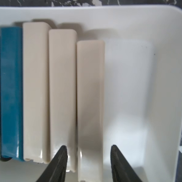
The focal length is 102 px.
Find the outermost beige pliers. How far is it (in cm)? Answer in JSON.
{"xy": [90, 94], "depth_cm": 9.6}
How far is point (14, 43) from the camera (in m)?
0.101
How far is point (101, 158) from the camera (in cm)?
9.9
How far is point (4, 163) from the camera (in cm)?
13.4
